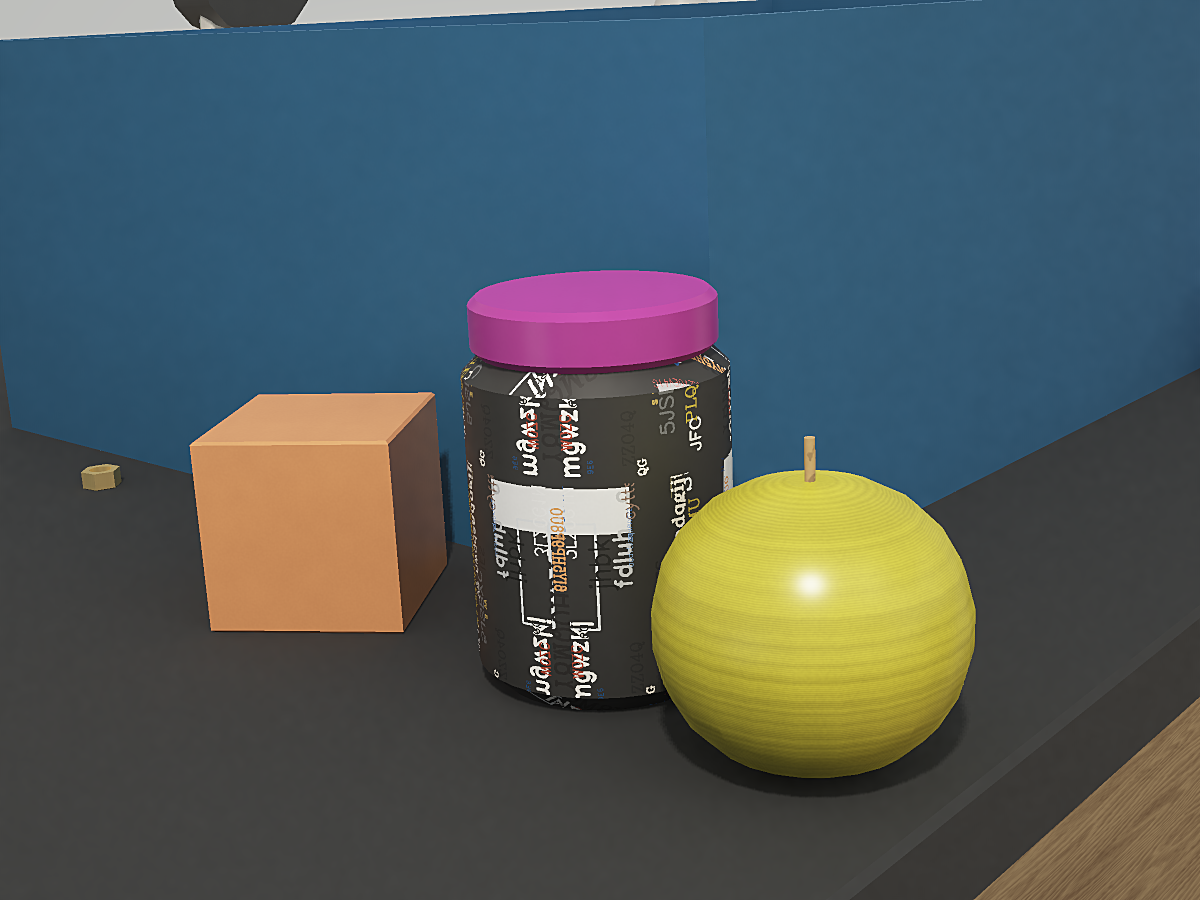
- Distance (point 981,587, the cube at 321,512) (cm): 19.8
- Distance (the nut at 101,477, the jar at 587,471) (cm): 30.4
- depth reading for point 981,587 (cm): 48.7
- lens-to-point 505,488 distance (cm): 40.2
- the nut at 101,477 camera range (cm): 62.8
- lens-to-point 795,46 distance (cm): 46.6
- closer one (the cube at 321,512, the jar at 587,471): jar
